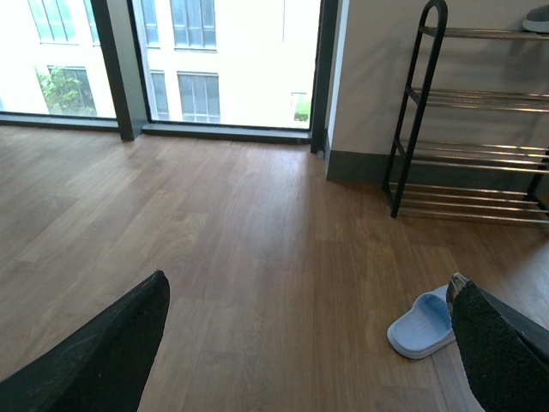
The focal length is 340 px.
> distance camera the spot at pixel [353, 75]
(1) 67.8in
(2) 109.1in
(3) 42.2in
(3)
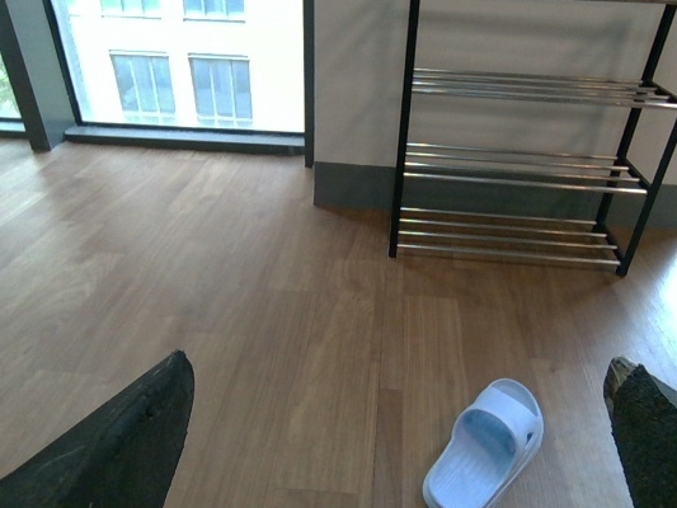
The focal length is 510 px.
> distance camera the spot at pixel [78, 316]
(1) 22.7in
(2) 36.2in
(2)
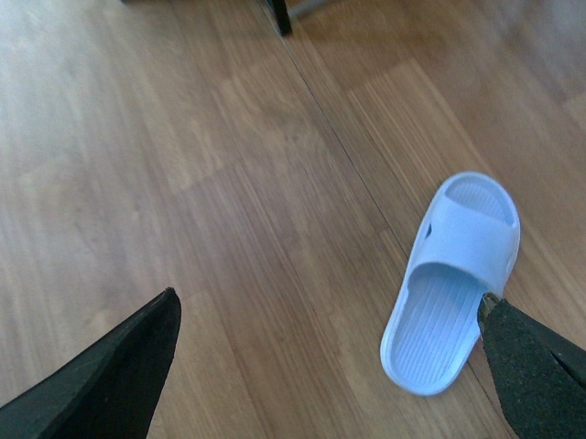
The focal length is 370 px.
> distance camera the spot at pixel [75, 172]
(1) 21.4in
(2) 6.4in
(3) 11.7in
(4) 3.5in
(1)
